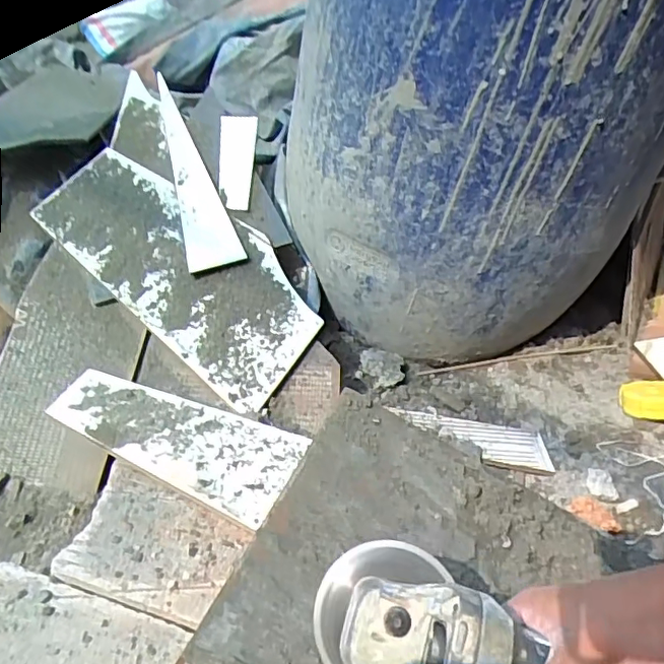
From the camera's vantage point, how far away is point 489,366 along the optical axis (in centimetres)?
78.5

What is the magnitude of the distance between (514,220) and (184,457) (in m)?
0.418

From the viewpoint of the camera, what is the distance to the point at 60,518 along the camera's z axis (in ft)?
1.858

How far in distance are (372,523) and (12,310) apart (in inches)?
20.22

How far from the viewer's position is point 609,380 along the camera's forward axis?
0.784m

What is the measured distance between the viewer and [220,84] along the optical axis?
977mm

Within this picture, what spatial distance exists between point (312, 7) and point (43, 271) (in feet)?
1.540

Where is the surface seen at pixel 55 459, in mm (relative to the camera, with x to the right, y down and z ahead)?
(-293, 135, 604)

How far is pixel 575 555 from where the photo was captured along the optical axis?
1.667 ft

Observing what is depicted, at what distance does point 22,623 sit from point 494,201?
1.844ft

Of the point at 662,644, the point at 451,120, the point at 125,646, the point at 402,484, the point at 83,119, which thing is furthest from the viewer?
the point at 83,119

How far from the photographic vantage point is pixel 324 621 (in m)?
0.379

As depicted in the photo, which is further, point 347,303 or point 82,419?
point 347,303

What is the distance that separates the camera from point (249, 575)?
407 millimetres

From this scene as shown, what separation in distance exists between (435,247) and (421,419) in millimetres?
209

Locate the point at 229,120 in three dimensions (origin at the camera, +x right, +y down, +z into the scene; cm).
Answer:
(-15.3, -31.8, 85.6)

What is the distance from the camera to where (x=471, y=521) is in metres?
0.508

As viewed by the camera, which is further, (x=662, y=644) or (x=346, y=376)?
(x=346, y=376)

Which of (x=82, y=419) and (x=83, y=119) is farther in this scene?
(x=83, y=119)

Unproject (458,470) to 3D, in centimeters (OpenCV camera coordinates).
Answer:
(12.1, 13.3, 54.5)

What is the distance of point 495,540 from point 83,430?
391 mm

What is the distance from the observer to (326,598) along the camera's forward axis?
382 millimetres

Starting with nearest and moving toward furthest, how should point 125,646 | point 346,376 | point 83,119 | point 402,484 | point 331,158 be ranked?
point 125,646, point 402,484, point 331,158, point 346,376, point 83,119
